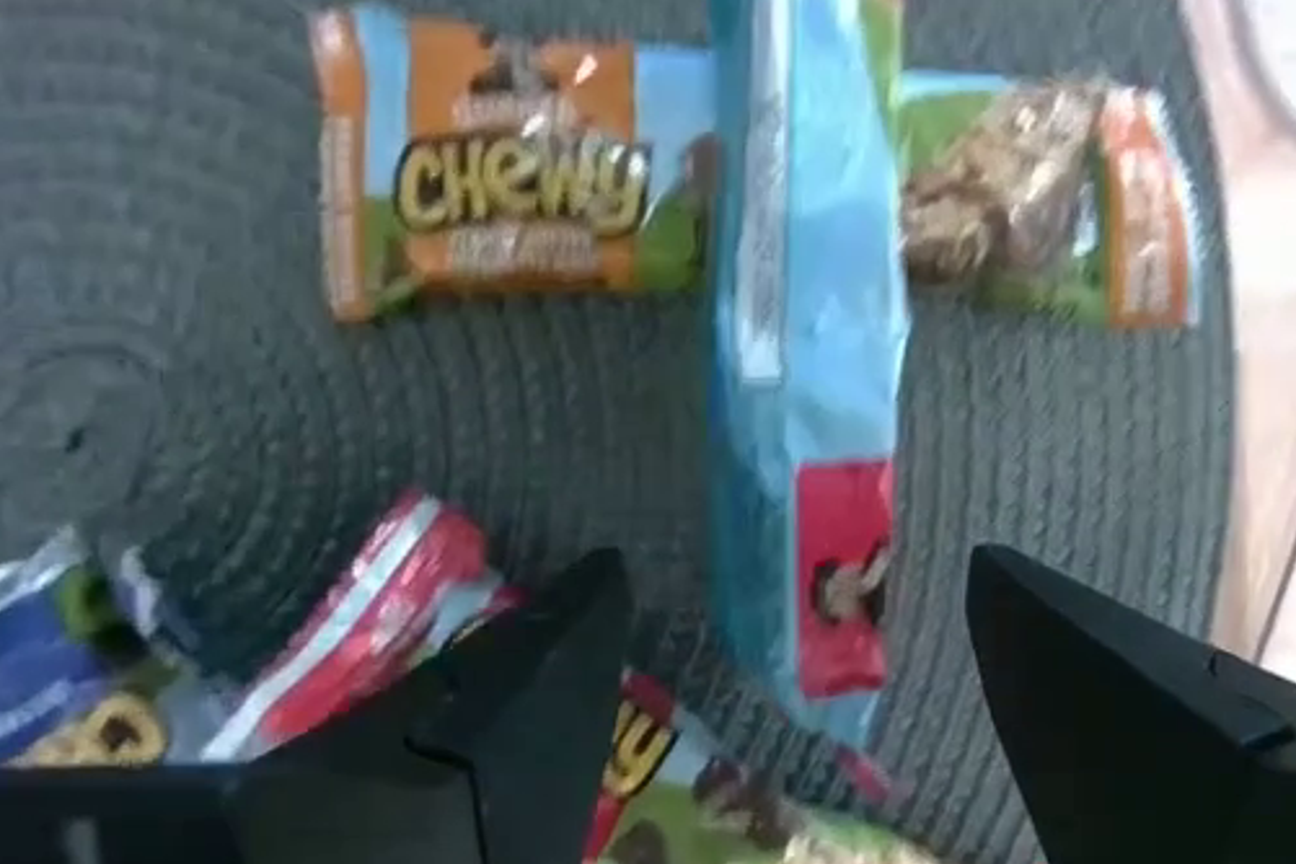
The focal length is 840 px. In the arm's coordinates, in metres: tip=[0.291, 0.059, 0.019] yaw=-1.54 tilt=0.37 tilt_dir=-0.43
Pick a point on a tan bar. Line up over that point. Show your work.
Tan bar: at (1028, 208)
Spot straight below the gripper: (820, 596)
Gap right in the image ≈ 0.035 m
Gap up in the image ≈ 0.055 m
Image right, in the arm's axes = (cos(yaw), sin(yaw)) = (cos(-1.54), sin(-1.54)) = (0.031, -1.000)
Image up, in the arm's axes = (-sin(yaw), cos(yaw)) = (1.000, 0.031)
Move = gap right × image right + gap up × image up = 0.035 × (0.031, -1.000) + 0.055 × (1.000, 0.031) = (0.056, -0.033) m
Target = tip + move = (0.291, 0.059) + (0.056, -0.033) = (0.347, 0.026) m
Distance to move = √(0.056² + (-0.033)²) = 0.065 m
Lined up to begin with (within 0.02 m)? 0.065 ≥ 0.02, so no
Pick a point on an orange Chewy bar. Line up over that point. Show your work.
Orange Chewy bar: at (508, 166)
Spot straight below the gripper: (820, 596)
Gap right in the image ≈ -0.040 m
Gap up in the image ≈ 0.057 m
Image right, in the arm's axes = (cos(yaw), sin(yaw)) = (cos(-1.54), sin(-1.54)) = (0.031, -1.000)
Image up, in the arm's axes = (-sin(yaw), cos(yaw)) = (1.000, 0.031)
Move = gap right × image right + gap up × image up = -0.040 × (0.031, -1.000) + 0.057 × (1.000, 0.031) = (0.056, 0.042) m
Target = tip + move = (0.291, 0.059) + (0.056, 0.042) = (0.347, 0.101) m
Distance to move = √(0.056² + 0.042²) = 0.070 m
Lined up to begin with (within 0.02 m)? 0.070 ≥ 0.02, so no
